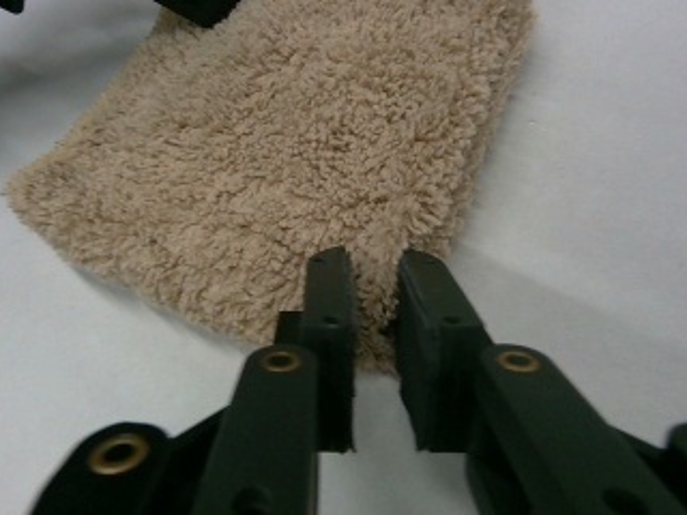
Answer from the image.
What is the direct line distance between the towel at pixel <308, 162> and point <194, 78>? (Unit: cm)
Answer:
6.9 cm
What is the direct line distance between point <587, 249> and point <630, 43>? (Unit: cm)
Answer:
6.4 cm
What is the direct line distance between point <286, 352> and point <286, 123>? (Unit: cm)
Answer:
8.2 cm
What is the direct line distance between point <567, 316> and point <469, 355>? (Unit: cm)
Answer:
4.5 cm
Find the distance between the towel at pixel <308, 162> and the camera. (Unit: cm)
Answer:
12.1 cm
